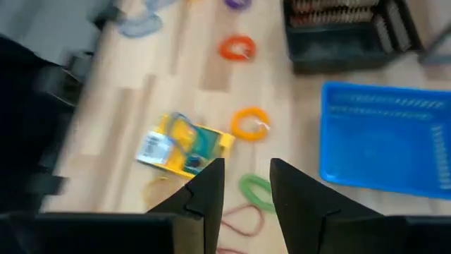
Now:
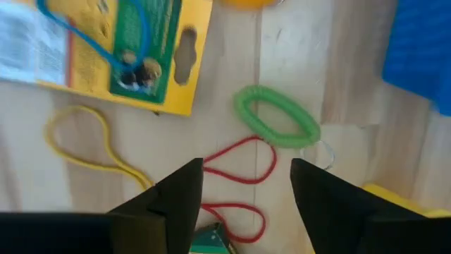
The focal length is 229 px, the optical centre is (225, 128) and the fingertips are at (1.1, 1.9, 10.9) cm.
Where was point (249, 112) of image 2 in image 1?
[248, 188]
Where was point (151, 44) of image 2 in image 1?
[204, 151]
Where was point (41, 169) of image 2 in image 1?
[133, 210]
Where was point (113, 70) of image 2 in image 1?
[185, 160]
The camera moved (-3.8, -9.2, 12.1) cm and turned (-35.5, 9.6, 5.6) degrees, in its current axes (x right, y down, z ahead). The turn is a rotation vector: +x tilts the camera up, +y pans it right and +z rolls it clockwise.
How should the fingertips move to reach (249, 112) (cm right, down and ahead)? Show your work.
In image 1: (248, 188)
Lens distortion: small
With the camera's turn undone = (248, 188) rotated by (35.5, -9.6, -5.6) degrees = (207, 40)
Parallax in y = 40 - 112 = -72 px
Pixels from centre = 40 - 128 = -88 px
Depth = (focal length × move down - pixels from centre × move ahead) / parallax = (229 × (-9.2) - (-88) × 12.1) / (-72) = (-2106.8 - (-1064.8)) / (-72) = -1042 / (-72) = 14.5 cm
Right of the camera = (x - centre x) × depth / focal length = (249 - 225) × 14.5 / 229 = 1.5 cm
Down from the camera = (y - centre y) × depth / focal length = (112 - 128) × 14.5 / 229 = -1.0 cm
From the fingertips = (right, down, depth) - fingertips = (1.5, -1.0, 14.5) - (1.1, 1.9, 10.9) = (0.4, -2.9, 3.6) cm
Is that point where the fingertips would close? no
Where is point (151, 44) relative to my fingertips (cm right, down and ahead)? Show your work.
In image 1: (204, 151)
Lens distortion: small
With the camera's turn undone = (204, 151) rotated by (35.5, -9.6, -5.6) degrees = (152, 0)
Parallax in y = 0 - 44 = -44 px
Pixels from centre = 0 - 128 = -128 px
Depth = (focal length × move down - pixels from centre × move ahead) / parallax = (229 × (-9.2) - (-128) × 12.1) / (-44) = (-2106.8 - (-1548.8)) / (-44) = -558 / (-44) = 12.7 cm
Right of the camera = (x - centre x) × depth / focal length = (151 - 225) × 12.7 / 229 = -4.1 cm
Down from the camera = (y - centre y) × depth / focal length = (44 - 128) × 12.7 / 229 = -4.7 cm
From the fingertips = (right, down, depth) - fingertips = (-4.1, -4.7, 12.7) - (1.1, 1.9, 10.9) = (-5.2, -6.6, 1.8) cm
Is that point where the fingertips would close? no
